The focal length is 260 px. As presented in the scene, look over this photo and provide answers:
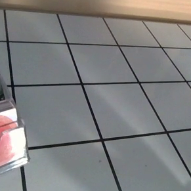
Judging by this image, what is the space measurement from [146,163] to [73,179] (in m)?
0.095

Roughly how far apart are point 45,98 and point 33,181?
11.9 centimetres

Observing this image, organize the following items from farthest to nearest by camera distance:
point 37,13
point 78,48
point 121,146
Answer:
point 37,13 > point 78,48 > point 121,146

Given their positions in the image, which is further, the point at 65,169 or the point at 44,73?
the point at 44,73

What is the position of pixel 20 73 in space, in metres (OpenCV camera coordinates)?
(-0.108, -0.031, 0.373)

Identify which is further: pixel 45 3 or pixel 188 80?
pixel 45 3

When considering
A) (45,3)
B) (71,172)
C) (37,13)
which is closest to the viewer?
(71,172)

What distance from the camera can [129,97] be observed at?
1.306 feet

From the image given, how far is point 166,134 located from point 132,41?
0.223 meters

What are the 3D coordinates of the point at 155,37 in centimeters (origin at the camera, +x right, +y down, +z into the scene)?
(12.8, -12.4, 54.9)

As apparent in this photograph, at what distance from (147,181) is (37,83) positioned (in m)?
0.196

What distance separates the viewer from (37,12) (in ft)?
1.624

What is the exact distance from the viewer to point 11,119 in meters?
0.258

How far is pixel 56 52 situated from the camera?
0.429m

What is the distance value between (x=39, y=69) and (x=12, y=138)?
0.152 m

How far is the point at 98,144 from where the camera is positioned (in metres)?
0.323

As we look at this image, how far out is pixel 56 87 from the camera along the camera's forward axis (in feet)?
1.222

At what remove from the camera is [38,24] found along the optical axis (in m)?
0.469

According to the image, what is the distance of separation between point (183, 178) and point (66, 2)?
0.408 metres

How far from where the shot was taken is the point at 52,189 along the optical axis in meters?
0.270

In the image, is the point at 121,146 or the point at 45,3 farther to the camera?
the point at 45,3

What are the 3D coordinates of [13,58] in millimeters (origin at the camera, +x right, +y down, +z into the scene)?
(-124, -56, 391)

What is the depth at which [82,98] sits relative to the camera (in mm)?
370
